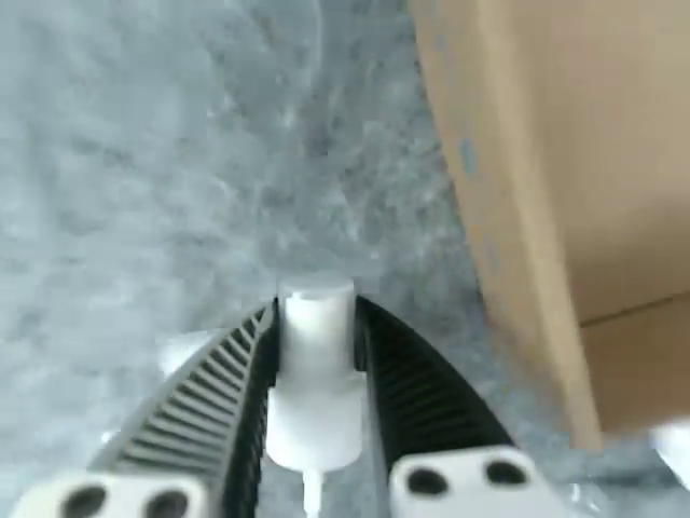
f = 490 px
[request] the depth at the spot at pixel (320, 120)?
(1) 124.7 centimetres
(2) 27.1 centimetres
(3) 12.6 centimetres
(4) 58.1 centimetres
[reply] 3
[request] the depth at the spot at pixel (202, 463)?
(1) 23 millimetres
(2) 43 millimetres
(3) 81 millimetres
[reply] 3
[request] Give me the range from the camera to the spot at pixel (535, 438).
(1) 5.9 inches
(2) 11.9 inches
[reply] 1
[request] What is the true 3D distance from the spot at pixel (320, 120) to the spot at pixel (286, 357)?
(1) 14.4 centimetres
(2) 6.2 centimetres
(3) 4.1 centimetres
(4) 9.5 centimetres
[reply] 2
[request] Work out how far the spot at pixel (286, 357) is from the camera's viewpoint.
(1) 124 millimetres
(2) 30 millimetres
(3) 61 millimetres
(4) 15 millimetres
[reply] 1
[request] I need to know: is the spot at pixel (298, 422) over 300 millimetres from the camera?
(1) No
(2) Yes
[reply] 1
